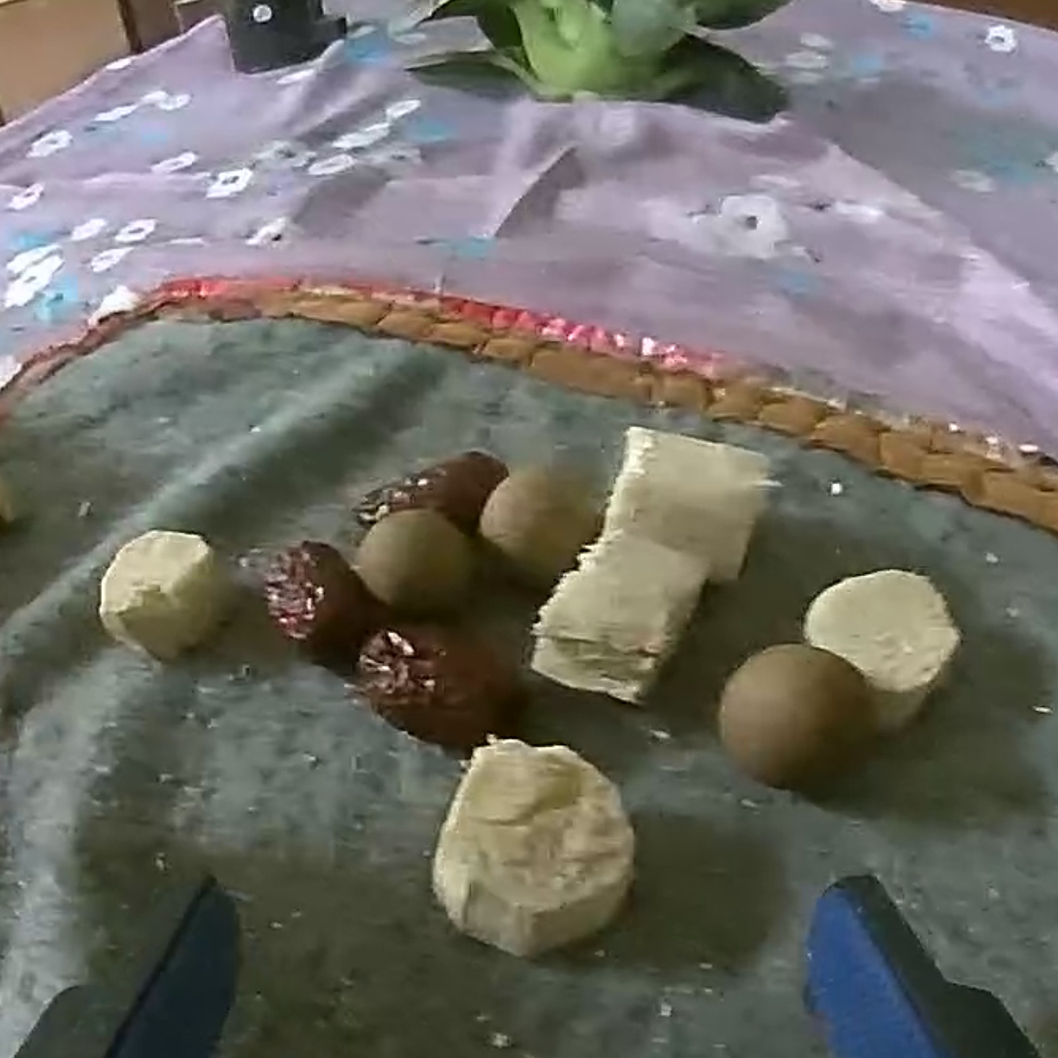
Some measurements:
Hey, can you tell me if the brown round fruit at 792,713 is wider than 1 centimetre?
Yes
Which horizontal direction must the brown round fruit at 792,713 itself travel to be centred in the picture?
Left
